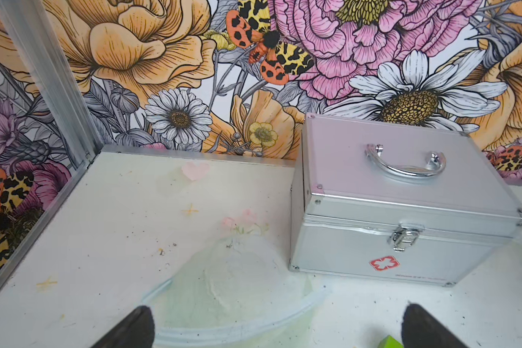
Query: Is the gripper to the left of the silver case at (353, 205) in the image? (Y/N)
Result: Y
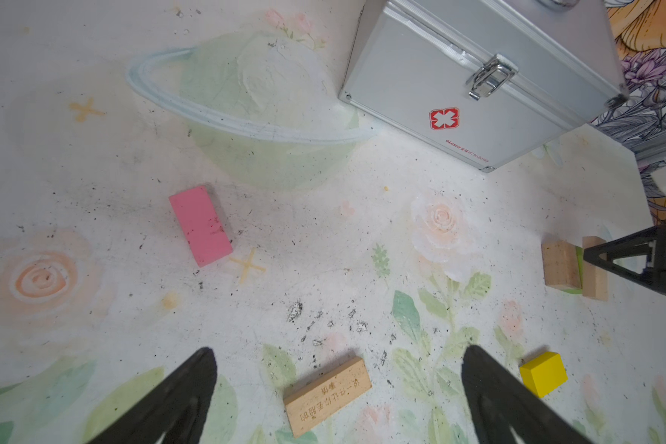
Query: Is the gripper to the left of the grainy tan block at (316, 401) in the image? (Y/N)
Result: N
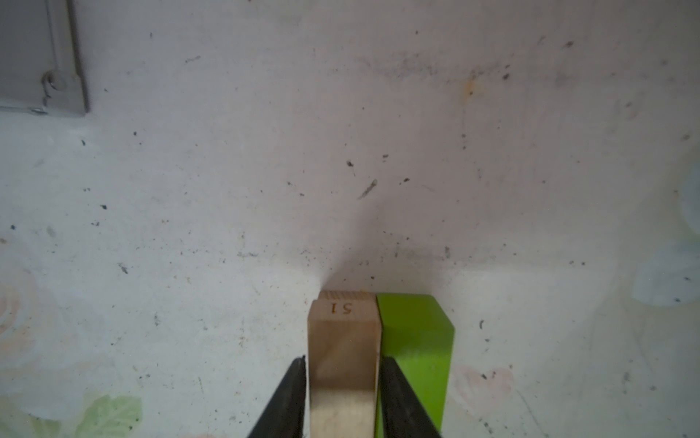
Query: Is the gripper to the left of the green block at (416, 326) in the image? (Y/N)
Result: Y
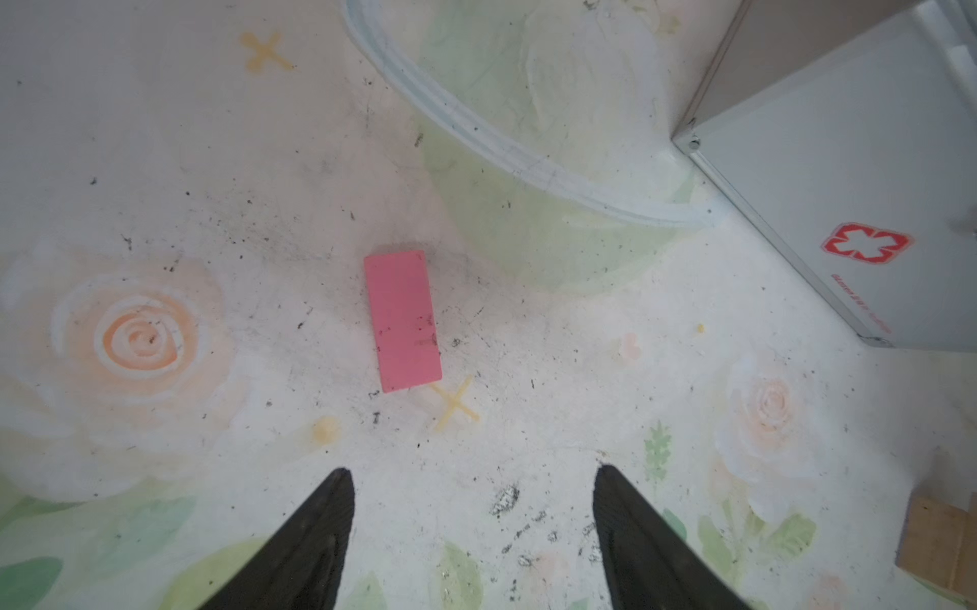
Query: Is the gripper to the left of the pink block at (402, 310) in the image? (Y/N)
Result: N
